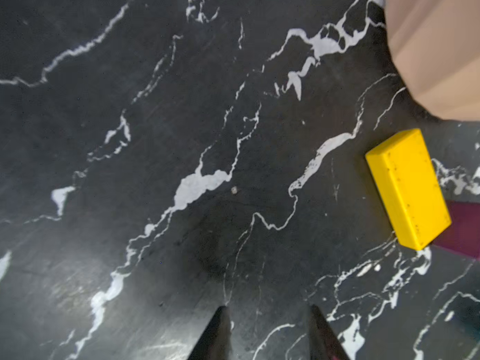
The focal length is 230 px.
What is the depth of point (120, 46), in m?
0.098
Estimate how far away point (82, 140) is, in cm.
9.5
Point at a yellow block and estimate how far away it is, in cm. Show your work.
Pixel: (398, 160)
Endpoints: (382, 201), (437, 180)
Size in pixels = √((437 - 382)² + (201 - 180)²) = 59 px
Real size ≈ 3.2 cm
Depth = focal length × real size / size in pixels = 230 × 3.2 / 59 = 12.5 cm
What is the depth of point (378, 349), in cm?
14.4
